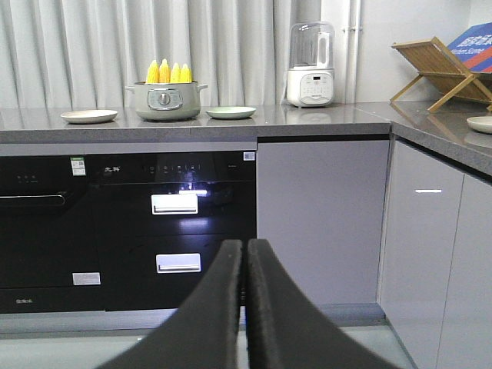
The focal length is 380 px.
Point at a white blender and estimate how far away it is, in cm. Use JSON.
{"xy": [311, 72], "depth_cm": 166.0}
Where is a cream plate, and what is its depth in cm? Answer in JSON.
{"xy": [221, 111], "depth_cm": 145.4}
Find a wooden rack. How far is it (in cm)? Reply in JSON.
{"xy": [436, 64], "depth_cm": 155.6}
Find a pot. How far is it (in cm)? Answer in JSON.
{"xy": [159, 101], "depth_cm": 141.1}
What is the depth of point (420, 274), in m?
1.14
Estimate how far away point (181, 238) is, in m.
1.41
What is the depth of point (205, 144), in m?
1.31
